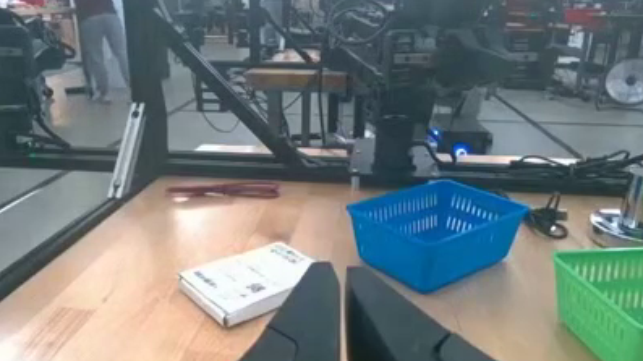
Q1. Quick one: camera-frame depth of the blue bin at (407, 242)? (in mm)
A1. 464 millimetres

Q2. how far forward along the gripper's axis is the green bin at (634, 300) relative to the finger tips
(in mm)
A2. 286 millimetres

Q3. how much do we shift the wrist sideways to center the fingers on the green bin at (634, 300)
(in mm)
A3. 261 millimetres to the right

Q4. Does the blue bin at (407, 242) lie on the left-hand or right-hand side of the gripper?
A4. Right

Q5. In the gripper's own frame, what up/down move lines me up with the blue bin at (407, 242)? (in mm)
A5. 137 millimetres down

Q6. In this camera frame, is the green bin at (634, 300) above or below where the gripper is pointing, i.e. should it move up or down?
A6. Down

